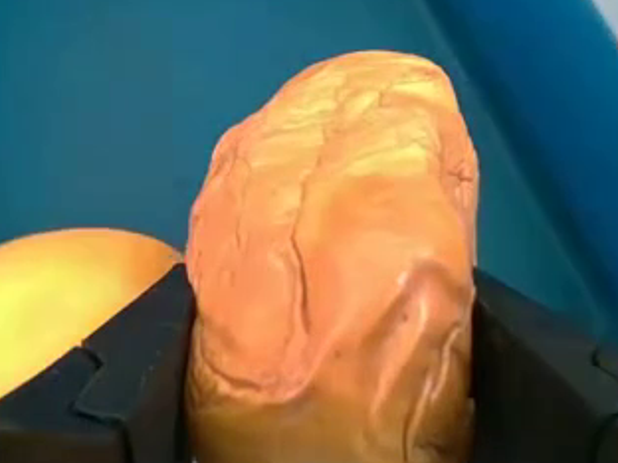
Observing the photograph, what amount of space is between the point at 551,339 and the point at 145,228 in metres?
0.147

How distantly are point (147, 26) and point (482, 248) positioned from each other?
0.428ft

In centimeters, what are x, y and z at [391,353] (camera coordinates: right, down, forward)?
(1.0, 1.5, 8.0)

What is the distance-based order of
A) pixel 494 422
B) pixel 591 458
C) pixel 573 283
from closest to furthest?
pixel 591 458, pixel 494 422, pixel 573 283

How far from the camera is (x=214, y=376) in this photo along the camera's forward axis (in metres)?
0.082

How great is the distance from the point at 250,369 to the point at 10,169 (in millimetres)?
160

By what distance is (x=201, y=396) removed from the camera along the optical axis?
0.082 m

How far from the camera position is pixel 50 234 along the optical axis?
14.7cm

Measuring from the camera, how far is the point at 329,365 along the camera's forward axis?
7.8 cm

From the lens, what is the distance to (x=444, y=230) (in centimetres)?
8.6

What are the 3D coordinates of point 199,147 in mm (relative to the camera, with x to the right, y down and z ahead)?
(-36, -27, 204)

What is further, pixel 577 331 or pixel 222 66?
pixel 222 66

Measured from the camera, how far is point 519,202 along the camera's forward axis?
198 mm

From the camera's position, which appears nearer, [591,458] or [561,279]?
[591,458]

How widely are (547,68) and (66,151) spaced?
14.7cm

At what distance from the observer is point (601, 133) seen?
0.511ft

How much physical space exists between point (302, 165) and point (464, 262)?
26 millimetres

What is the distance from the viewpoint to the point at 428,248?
8.3 cm

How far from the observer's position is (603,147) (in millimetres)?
158

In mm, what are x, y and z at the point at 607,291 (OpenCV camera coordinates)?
(83, 17, 188)

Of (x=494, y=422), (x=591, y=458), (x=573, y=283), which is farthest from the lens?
(x=573, y=283)

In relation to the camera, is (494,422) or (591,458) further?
(494,422)

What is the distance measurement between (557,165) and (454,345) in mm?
117
